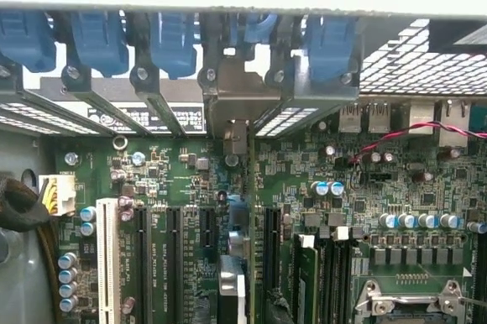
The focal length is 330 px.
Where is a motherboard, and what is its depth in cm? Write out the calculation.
Location: (339, 243)
Edge pixels: (60, 276), (481, 233)
Apparent size = √((481 − 60)² + (276 − 233)²) = 423 px
Actual size ≈ 27.5 cm
Depth = focal length × actual size ÷ apparent size = 330 × 27.5 ÷ 423 = 21.5 cm
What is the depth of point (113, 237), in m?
0.201
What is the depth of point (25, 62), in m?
0.090
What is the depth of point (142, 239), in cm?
20.4
